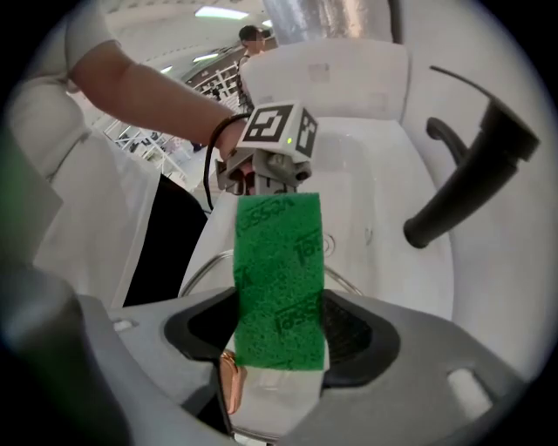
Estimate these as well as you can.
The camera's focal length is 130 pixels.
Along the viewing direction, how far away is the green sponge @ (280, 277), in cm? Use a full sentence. The green sponge @ (280, 277) has a depth from the camera of 10.1 cm.
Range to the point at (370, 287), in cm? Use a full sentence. From the viewpoint of this photo, the point at (370, 287) is 14.6 cm away.
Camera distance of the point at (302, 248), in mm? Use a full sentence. The point at (302, 248) appears at a camera distance of 103 mm.
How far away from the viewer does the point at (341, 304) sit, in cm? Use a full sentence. From the lens, the point at (341, 304) is about 7.4 cm away.
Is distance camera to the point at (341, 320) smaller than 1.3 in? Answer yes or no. No
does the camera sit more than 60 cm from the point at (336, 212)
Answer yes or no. No
